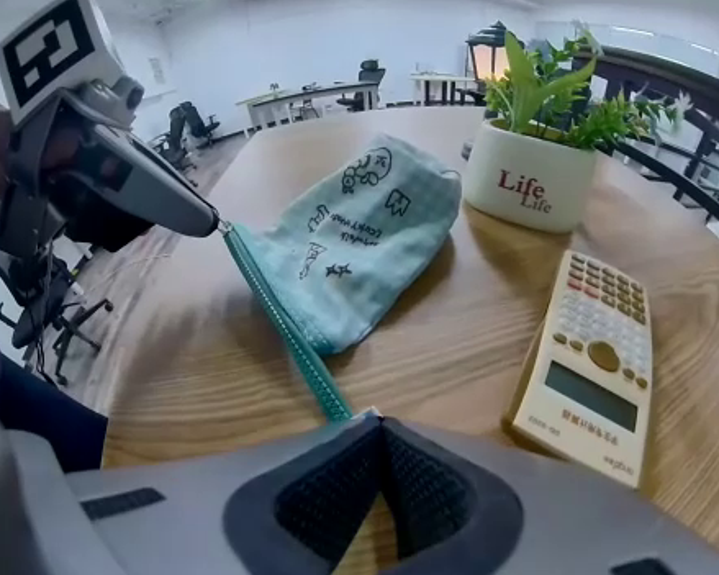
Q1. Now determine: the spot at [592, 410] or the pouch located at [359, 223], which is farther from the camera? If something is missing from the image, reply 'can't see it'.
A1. The pouch located at [359, 223] is deeper.

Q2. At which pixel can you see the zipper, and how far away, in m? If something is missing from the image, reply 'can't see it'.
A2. [285, 336], 0.13 m

